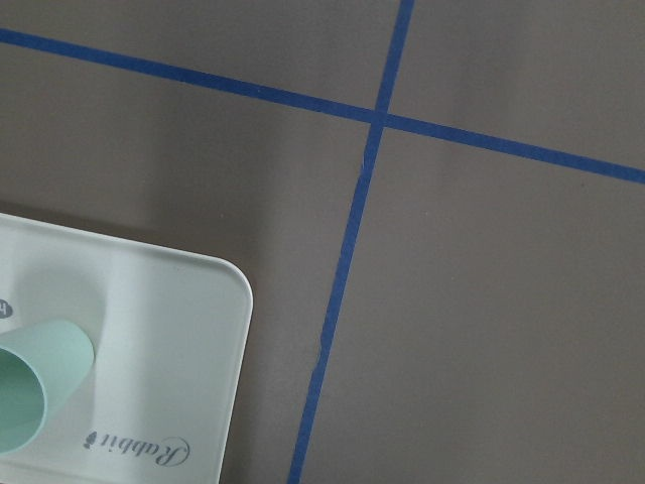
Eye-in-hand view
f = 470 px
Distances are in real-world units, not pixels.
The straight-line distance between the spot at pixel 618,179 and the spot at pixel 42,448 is 512 mm.
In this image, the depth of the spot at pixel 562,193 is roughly 358 mm.
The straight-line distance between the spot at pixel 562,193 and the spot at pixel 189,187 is 288 mm.
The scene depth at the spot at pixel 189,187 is 359 mm.
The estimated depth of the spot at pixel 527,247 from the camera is 364 mm.
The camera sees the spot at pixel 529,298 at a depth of 370 mm.
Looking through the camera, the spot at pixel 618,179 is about 356 mm away.
